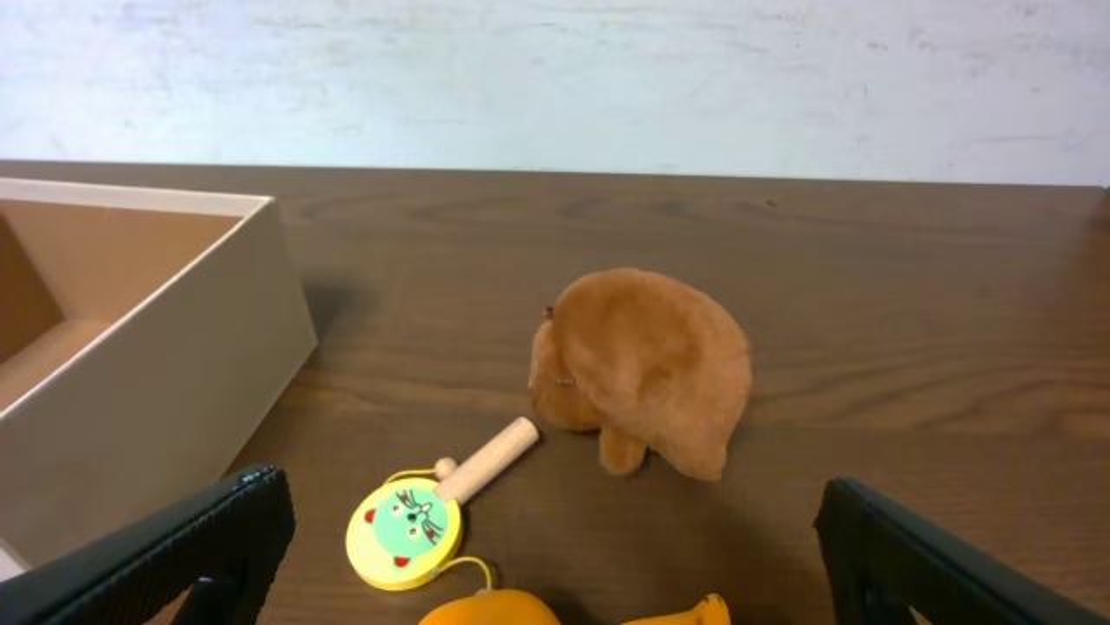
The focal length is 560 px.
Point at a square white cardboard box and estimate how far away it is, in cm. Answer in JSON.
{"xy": [160, 337], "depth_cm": 23.4}
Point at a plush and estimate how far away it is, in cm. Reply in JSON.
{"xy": [642, 365], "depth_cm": 24.6}
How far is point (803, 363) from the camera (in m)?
0.346
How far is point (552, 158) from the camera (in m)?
0.587
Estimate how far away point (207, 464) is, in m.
0.271
